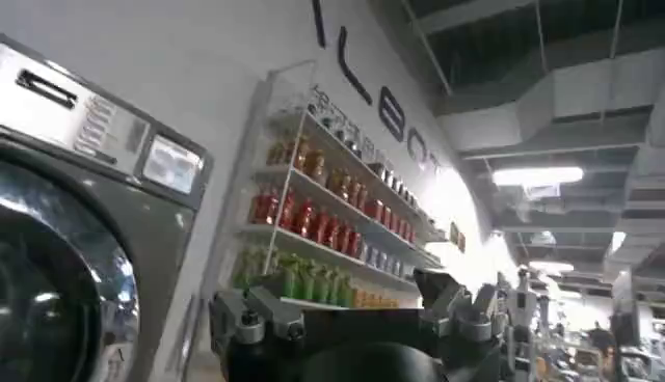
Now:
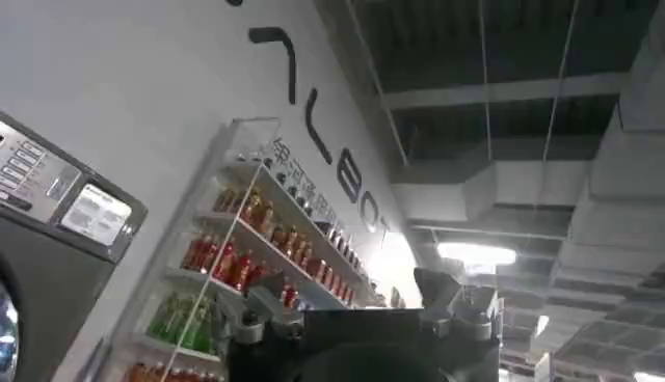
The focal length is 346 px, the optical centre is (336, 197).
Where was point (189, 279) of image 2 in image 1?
[257, 233]
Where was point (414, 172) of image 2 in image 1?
[459, 100]
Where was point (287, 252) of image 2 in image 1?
[344, 196]
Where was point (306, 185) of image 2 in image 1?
[350, 129]
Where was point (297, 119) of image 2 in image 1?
[331, 63]
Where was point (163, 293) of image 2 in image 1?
[236, 248]
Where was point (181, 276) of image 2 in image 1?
[249, 231]
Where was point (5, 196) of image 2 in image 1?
[93, 152]
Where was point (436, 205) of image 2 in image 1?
[488, 130]
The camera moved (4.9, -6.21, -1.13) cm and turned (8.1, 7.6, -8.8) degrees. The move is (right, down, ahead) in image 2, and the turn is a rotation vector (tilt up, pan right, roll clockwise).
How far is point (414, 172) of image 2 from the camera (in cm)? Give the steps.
Same point in image 1: (459, 100)
Lens distortion: small
Without the rotation = (459, 100) rotated by (-8.1, -7.6, 8.8) degrees = (416, 169)
Shift in y = 169 - 172 = -3 px, too small to triangulate
Estimated depth ≈ 505.8 cm
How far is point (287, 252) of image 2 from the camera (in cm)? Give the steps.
Same point in image 1: (344, 196)
Lens distortion: small
Without the rotation = (344, 196) rotated by (-8.1, -7.6, 8.8) degrees = (294, 243)
Shift in y = 243 - 252 = -9 px, too small to triangulate
Estimated depth ≈ 230.4 cm
